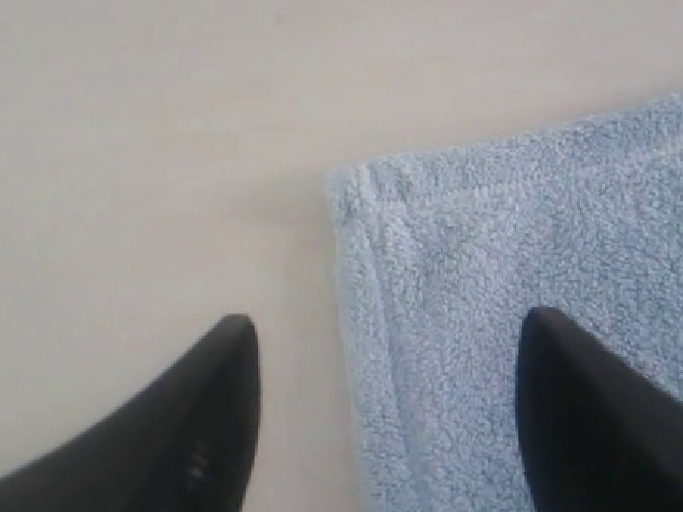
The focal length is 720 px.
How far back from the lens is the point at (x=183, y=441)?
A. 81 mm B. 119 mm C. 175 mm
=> A
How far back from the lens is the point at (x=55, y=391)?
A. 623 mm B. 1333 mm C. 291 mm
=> C
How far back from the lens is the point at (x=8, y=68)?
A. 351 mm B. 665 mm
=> A
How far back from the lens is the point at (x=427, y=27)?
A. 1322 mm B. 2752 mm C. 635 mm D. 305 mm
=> D
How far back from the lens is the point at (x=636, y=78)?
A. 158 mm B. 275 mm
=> B
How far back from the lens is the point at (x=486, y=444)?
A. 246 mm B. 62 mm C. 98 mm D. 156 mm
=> A
